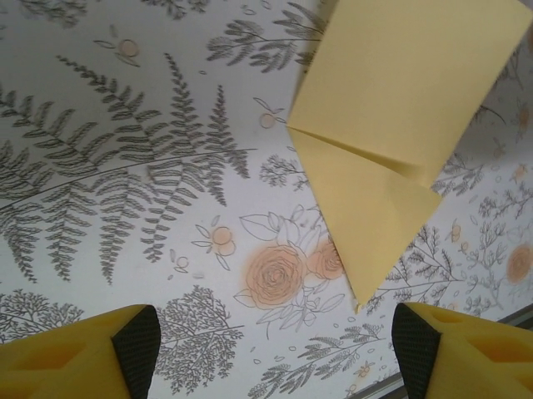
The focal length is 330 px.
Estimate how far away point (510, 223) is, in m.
0.291
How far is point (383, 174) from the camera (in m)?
0.189
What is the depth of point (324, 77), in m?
0.180
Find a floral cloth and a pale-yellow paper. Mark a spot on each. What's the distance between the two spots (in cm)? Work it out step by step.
Floral cloth: at (154, 184), depth ≈ 15.7 cm
Pale-yellow paper: at (402, 72), depth ≈ 17.7 cm
Gap across the image ≈ 14.3 cm
Depth gap = 17.7 - 15.7 = 2.0 cm
Distance = √(gap across the image² + depth gap²) = √(14.3² + 2.0²) = 14.4 cm
